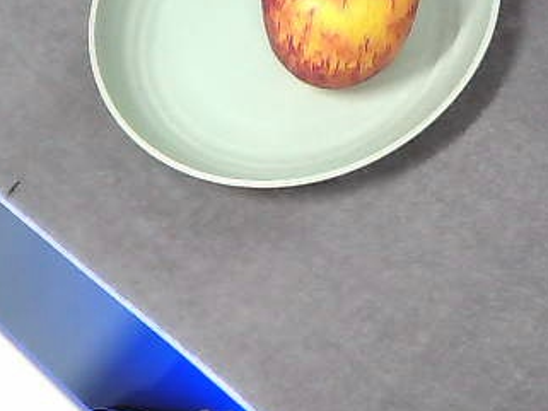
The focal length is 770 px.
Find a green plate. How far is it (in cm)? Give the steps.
Pixel: (193, 82)
Endpoints: (89, 36), (490, 36)
Apparent span = 490 − 89 = 401 px
Physical span ≈ 20.0 cm
Depth = focal length × physical span / apparent span = 770 × 20.0 / 401 = 38.4 cm
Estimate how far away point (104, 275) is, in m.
0.38
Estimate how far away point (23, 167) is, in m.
0.41
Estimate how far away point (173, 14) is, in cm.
41.9
